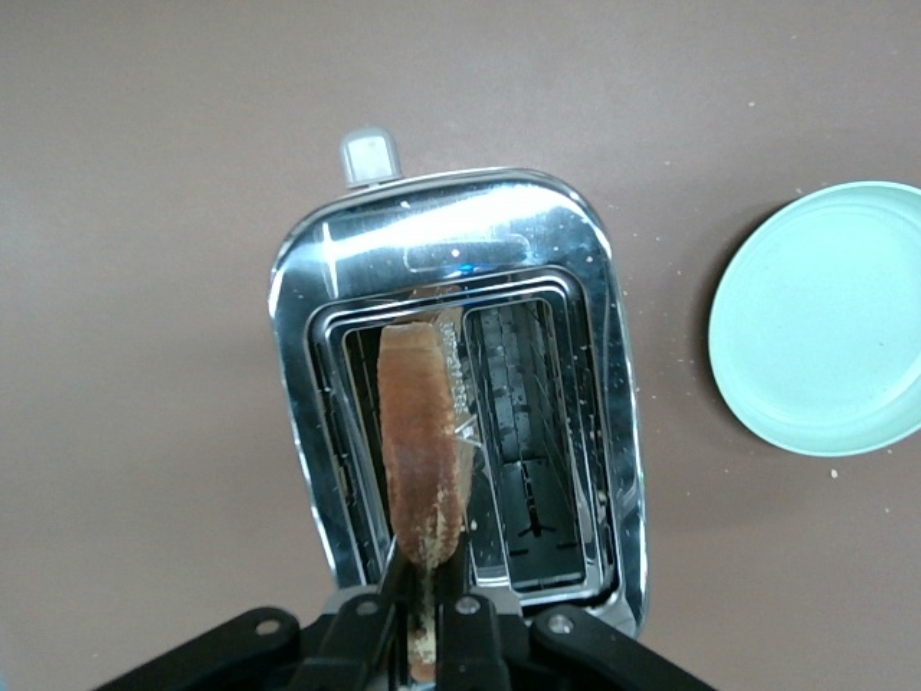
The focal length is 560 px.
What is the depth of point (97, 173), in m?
0.393
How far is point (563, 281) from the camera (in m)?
0.228
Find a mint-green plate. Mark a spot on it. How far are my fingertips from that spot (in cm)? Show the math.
Where the fingertips would meet: at (430, 562), depth ≈ 16.4 cm
Mint-green plate: at (816, 303), depth ≈ 40.6 cm
Forward = object depth − fingertip depth = 40.6 − 16.4 = 24.2 cm
Right of the fingertips ≈ 26.8 cm
Down from the fingertips ≈ -9.8 cm
Distance = √(forward² + right² + down²) = √(24.2² + 26.8² + (-9.8)²) = 37.4 cm
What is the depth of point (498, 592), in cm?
17.8
